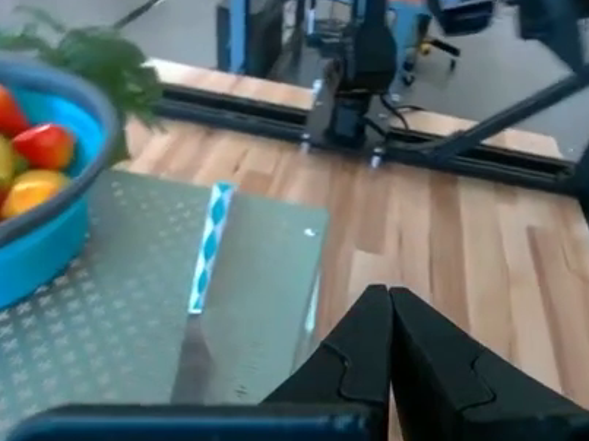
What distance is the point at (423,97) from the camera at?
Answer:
271.1 centimetres.
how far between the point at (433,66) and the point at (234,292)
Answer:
310.3 centimetres.
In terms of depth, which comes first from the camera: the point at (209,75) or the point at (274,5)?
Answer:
The point at (209,75).
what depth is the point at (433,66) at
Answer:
305.6 centimetres.
